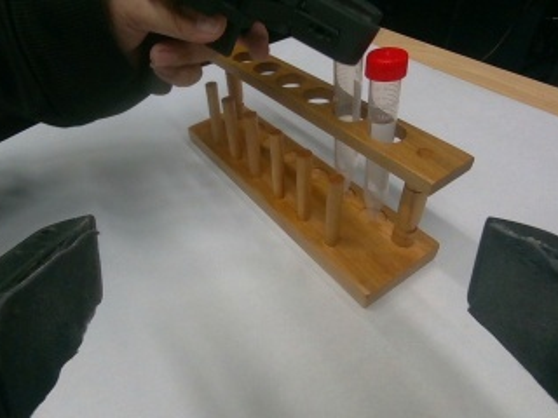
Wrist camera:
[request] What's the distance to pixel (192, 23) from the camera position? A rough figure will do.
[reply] Looks like 20 centimeters.
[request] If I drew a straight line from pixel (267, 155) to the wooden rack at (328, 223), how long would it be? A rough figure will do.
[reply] My estimate is 11 centimeters.
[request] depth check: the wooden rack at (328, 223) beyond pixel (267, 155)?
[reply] no
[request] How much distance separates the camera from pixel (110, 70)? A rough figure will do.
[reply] Roughly 24 centimeters from the viewpoint.
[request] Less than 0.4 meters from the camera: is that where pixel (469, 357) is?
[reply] yes
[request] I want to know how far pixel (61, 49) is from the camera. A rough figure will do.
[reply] I'd say 22 centimeters.
